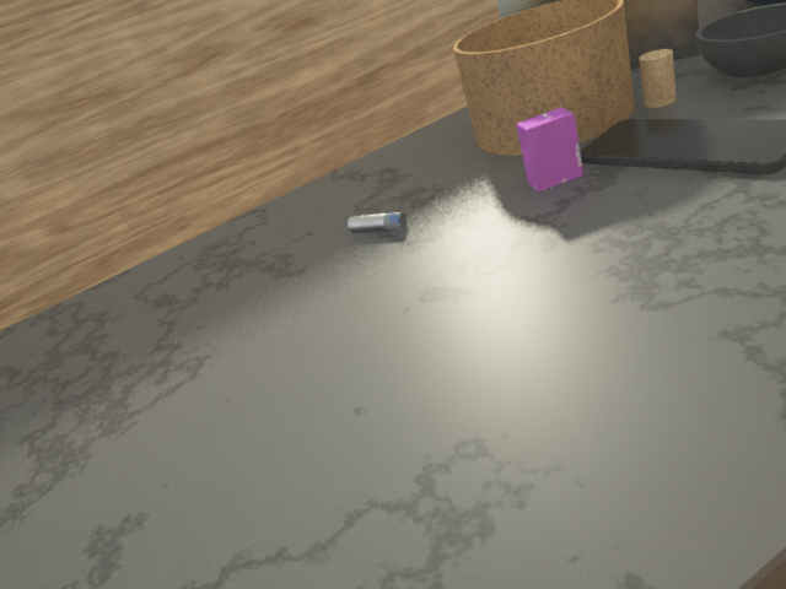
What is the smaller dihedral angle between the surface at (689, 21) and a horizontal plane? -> 90 degrees
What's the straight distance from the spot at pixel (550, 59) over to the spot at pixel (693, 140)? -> 0.133 m
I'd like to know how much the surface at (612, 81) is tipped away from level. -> 89 degrees
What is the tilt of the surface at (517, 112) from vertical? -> 1 degree
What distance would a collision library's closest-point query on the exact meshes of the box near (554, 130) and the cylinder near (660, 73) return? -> 0.127 m
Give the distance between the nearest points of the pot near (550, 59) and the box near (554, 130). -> 0.048 m
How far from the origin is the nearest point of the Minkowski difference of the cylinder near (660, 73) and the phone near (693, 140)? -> 0.043 m
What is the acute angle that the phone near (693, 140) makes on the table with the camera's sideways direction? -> 46 degrees
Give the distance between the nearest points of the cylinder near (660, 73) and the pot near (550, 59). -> 0.008 m
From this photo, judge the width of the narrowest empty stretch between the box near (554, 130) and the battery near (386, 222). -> 0.105 m
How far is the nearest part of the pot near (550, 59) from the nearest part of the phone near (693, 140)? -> 0.007 m
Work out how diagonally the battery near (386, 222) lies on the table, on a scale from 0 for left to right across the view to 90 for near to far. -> 24 degrees
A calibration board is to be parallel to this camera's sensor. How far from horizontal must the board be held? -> 60 degrees
